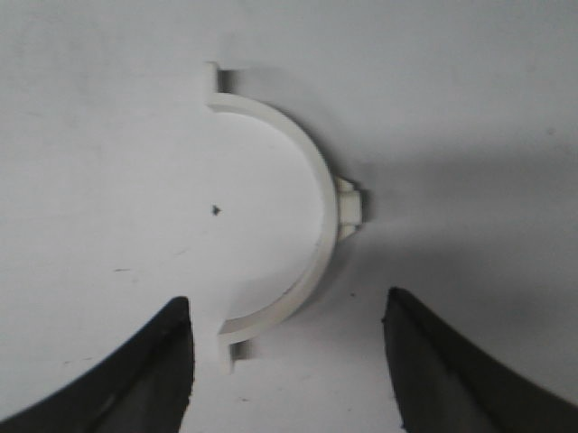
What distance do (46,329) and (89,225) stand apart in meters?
0.060

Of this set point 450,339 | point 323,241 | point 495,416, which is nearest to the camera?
point 495,416

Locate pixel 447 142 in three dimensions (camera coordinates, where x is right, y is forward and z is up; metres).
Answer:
(0.086, 0.237, 0.033)

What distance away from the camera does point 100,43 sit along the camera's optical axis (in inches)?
9.30

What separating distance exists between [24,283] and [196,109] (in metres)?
0.130

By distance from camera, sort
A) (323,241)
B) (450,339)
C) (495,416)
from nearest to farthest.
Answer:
(495,416) → (450,339) → (323,241)

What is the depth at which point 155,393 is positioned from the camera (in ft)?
0.277

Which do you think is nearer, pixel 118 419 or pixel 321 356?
pixel 118 419

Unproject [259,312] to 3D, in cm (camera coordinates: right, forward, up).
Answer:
(-1.4, 23.5, -5.6)

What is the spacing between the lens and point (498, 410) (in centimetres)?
6.4

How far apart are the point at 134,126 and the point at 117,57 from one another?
3.7cm

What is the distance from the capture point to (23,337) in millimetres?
239

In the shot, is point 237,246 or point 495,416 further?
point 237,246

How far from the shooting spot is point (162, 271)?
0.781 ft

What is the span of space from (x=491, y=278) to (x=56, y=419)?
22.4 centimetres

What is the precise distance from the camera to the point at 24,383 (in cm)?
23.9

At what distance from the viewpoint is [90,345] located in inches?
9.40

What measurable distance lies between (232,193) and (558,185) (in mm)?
173

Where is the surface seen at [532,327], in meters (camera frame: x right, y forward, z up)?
(0.131, 0.238, -0.064)

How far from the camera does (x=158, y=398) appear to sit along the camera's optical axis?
86 mm

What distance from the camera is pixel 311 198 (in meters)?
0.238

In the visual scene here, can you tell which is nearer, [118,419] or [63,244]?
[118,419]

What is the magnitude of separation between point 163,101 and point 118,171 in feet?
0.146
